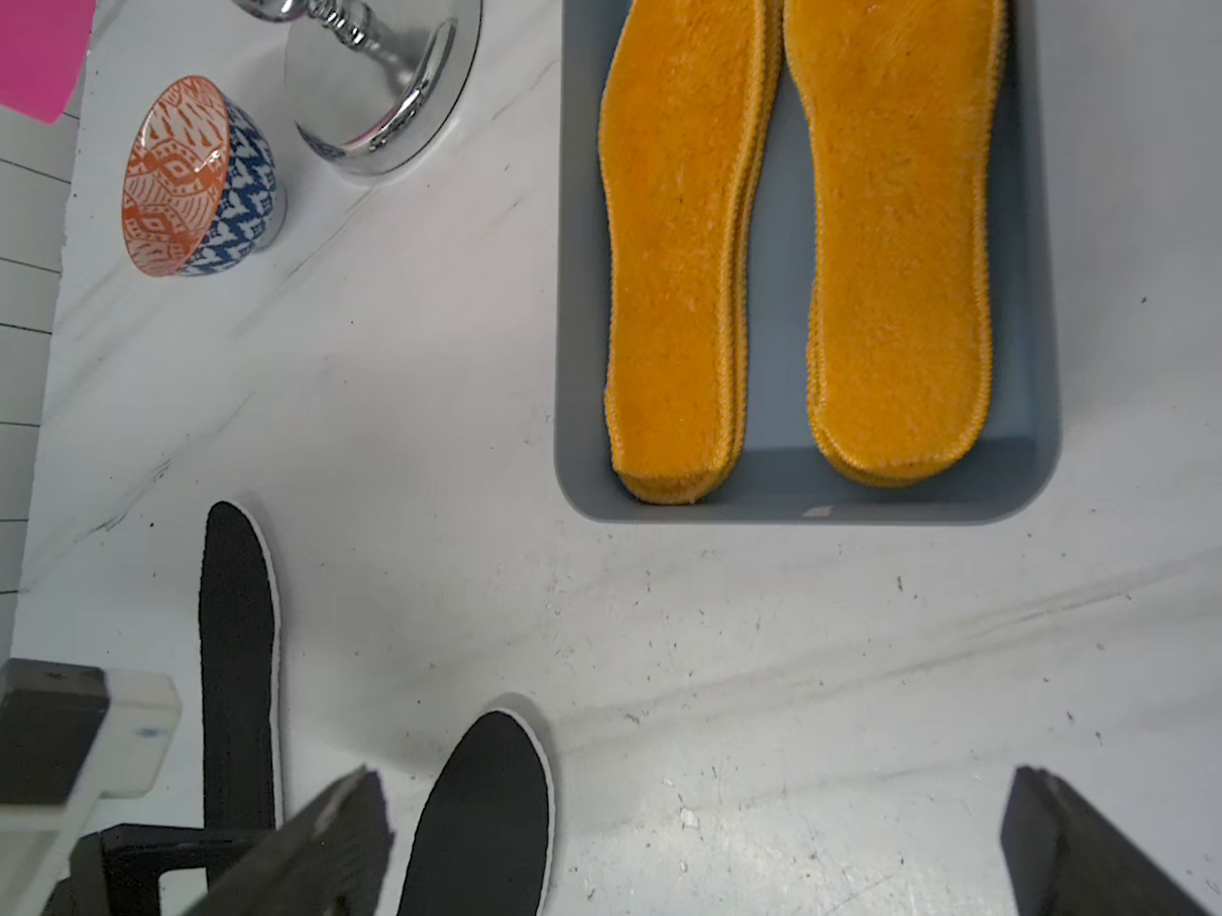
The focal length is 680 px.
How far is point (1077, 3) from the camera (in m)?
0.247
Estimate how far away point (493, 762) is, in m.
0.322
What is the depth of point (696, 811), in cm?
28.2
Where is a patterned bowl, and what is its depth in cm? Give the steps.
Location: (190, 162)
Edge pixels: (165, 91), (219, 269)
Apparent size = sqrt((219 - 165)**2 + (269 - 91)**2) = 186 px
Real size ~ 12.2 cm
Depth = focal length * real size / apparent size = 680 * 12.2 / 186 = 44.6 cm
